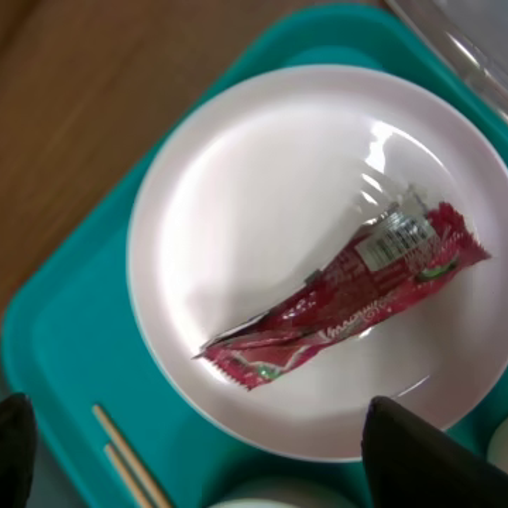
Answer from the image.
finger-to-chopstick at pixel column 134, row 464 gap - 219 mm
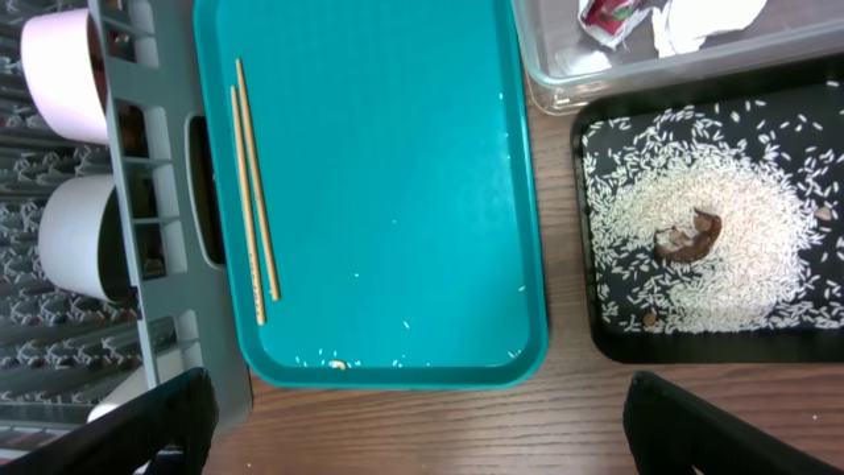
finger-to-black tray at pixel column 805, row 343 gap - 335 mm
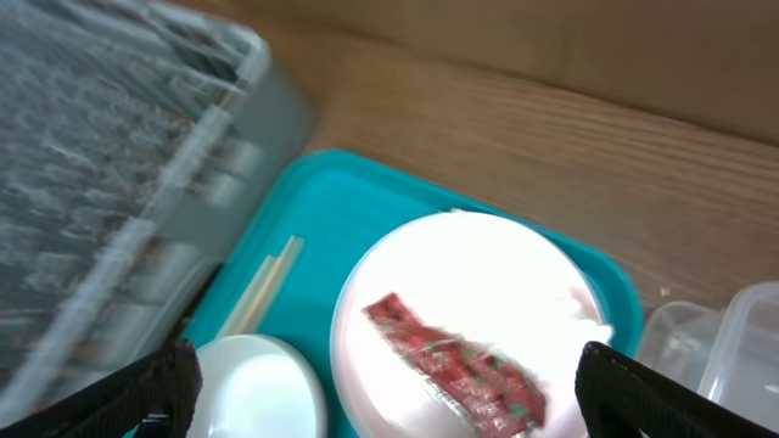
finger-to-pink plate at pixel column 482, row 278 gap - 215 mm
